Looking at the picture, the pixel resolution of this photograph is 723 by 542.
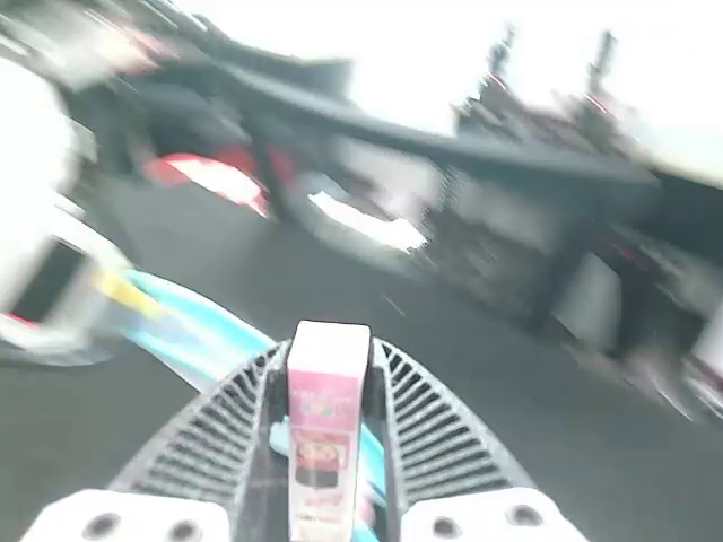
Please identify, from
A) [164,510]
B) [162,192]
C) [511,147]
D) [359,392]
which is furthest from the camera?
[162,192]

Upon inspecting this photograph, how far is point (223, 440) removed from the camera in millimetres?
91

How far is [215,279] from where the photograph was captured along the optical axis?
1.959 feet

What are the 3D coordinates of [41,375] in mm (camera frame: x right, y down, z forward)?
(-282, 97, 461)

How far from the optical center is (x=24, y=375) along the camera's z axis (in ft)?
1.509

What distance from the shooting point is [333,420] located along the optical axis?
12.4cm

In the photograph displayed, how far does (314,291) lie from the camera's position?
585 millimetres

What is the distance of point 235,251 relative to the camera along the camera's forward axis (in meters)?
0.653

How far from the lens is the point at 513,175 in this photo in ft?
1.732

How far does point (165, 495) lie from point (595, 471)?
0.405 m

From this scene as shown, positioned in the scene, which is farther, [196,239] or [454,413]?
[196,239]

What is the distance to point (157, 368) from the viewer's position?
47.4cm

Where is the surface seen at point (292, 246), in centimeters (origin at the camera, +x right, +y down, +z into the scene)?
(-8.3, -2.7, 66.6)

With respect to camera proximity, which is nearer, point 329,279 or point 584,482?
point 584,482

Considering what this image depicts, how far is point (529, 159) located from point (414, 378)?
17.53 inches

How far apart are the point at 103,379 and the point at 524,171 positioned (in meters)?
0.449

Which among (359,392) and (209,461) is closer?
(209,461)

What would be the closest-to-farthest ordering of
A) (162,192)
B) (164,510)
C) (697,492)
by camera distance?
(164,510), (697,492), (162,192)

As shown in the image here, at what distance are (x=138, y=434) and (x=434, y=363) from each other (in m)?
0.266

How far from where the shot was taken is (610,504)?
0.376 m

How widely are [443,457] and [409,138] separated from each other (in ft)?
1.667

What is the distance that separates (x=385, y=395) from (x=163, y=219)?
2.210ft

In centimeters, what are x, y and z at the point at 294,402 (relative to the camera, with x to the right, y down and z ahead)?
(-1.5, 3.2, 12.2)
